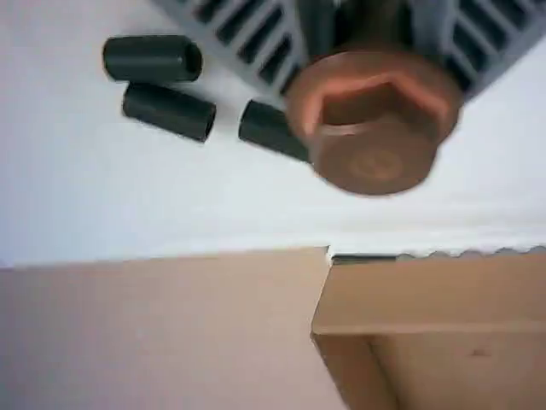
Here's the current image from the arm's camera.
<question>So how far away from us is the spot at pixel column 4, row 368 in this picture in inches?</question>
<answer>~9 inches</answer>
